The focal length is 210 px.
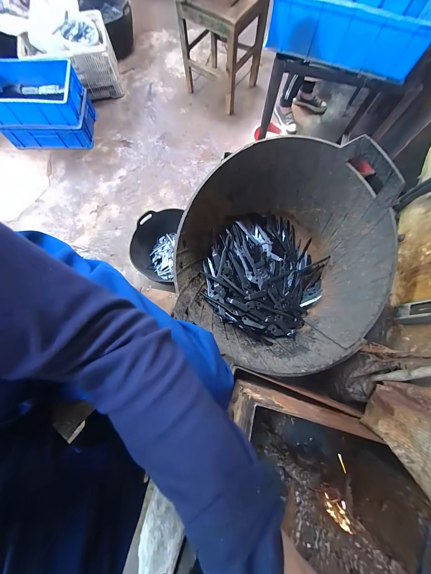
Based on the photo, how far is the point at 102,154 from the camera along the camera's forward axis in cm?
155.2

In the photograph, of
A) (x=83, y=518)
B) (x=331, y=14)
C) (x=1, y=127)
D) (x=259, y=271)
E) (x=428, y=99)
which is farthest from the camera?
(x=1, y=127)

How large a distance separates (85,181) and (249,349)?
5.513 feet

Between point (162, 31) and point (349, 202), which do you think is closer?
point (349, 202)

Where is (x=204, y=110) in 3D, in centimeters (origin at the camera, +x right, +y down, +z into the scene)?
(-8.9, -138.7, 163.2)

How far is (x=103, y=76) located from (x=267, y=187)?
195.8cm

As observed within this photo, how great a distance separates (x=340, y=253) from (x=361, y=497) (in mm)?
463

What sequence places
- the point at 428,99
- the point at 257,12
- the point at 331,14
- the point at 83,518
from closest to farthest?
1. the point at 83,518
2. the point at 331,14
3. the point at 428,99
4. the point at 257,12

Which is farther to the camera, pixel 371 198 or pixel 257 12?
pixel 257 12

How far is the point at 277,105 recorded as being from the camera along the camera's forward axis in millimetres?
1525

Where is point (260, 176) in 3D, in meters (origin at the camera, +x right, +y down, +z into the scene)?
(0.100, -0.242, 0.455)

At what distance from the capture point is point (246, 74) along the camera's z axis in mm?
1546

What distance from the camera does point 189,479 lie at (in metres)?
0.134

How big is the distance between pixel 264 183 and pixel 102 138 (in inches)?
68.47

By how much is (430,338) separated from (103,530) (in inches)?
22.53

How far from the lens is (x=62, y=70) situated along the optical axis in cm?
136.4

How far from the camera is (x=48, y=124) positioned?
1380 millimetres

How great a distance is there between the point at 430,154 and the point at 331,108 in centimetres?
165.0

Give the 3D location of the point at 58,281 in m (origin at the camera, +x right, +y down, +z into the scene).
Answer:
(-0.108, -0.004, 0.144)

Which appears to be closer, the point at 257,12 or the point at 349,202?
the point at 349,202

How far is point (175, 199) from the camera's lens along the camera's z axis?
1438mm

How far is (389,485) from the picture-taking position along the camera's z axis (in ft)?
1.040

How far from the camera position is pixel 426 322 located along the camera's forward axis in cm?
34.6
